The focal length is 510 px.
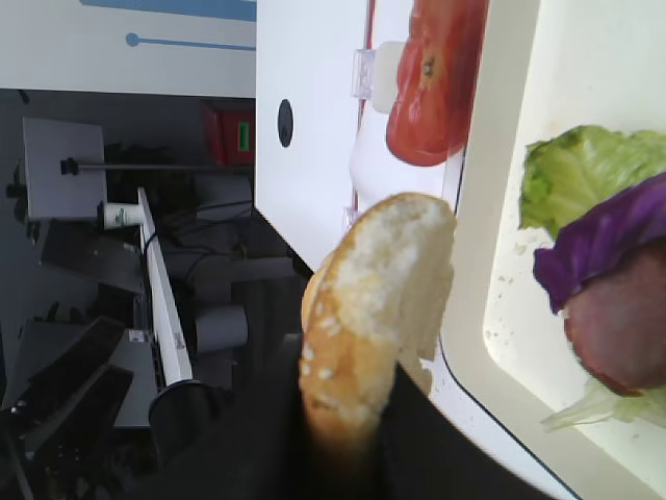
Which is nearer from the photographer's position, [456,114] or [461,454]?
[461,454]

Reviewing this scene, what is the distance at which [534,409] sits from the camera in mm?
261

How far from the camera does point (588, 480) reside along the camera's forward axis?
0.724 ft

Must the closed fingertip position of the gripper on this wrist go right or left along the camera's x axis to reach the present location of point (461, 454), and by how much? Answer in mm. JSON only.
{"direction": "right", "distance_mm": 18}

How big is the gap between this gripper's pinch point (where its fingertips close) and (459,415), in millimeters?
217

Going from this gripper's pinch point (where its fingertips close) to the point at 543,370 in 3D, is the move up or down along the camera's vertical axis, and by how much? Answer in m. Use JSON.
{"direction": "down", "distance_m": 0.037}

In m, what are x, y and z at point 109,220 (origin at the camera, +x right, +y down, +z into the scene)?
(-0.649, -0.040, 1.468)

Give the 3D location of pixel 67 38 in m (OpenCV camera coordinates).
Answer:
(-0.652, -0.476, 1.244)

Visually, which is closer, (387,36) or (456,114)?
(456,114)

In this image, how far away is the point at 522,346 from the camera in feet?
0.898

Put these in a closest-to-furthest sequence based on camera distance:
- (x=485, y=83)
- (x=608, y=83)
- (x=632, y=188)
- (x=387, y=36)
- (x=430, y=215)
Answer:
1. (x=430, y=215)
2. (x=632, y=188)
3. (x=608, y=83)
4. (x=485, y=83)
5. (x=387, y=36)

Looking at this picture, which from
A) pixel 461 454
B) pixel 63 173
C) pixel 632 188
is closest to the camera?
pixel 461 454

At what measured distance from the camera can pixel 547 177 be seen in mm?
195

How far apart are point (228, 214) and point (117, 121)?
732 millimetres

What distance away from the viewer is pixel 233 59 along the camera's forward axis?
1400 mm

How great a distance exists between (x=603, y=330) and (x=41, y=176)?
202.9cm

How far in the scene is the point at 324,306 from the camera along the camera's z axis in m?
0.083

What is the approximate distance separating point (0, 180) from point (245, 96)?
5.638 ft

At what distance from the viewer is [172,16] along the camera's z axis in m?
1.324

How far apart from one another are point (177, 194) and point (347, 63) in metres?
2.378

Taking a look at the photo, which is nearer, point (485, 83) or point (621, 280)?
point (621, 280)

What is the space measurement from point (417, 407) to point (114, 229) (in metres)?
1.555

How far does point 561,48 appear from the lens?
0.780 feet

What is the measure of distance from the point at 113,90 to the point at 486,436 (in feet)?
4.254

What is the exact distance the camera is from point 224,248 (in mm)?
2798

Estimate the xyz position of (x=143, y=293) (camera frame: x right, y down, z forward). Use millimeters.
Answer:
(-472, 145, 1251)

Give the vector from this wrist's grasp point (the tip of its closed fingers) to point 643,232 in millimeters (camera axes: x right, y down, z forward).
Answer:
(102, -33, 51)
